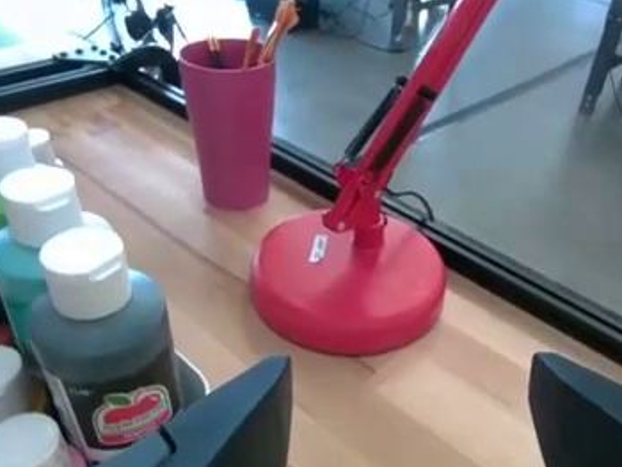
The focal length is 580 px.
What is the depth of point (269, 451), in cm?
8.5
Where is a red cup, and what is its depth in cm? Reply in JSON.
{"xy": [228, 93], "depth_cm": 44.0}
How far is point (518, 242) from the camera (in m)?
1.98
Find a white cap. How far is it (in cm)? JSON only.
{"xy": [82, 253], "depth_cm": 19.7}
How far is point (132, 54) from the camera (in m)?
0.69
